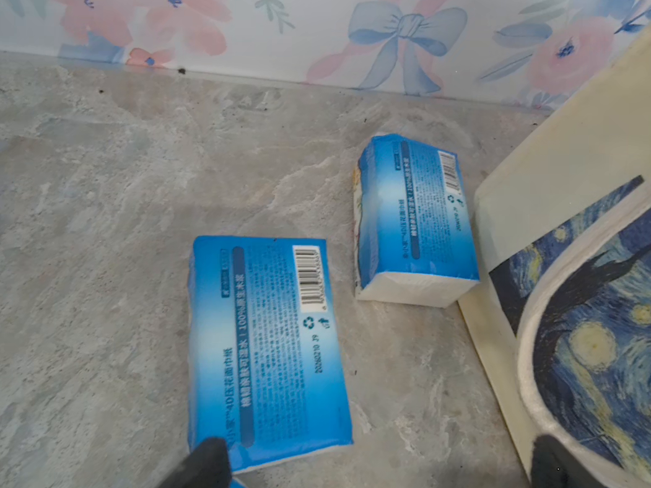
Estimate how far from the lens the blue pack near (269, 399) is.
About 23.7 cm from the camera.
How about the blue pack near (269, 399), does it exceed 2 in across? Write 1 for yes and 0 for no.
1
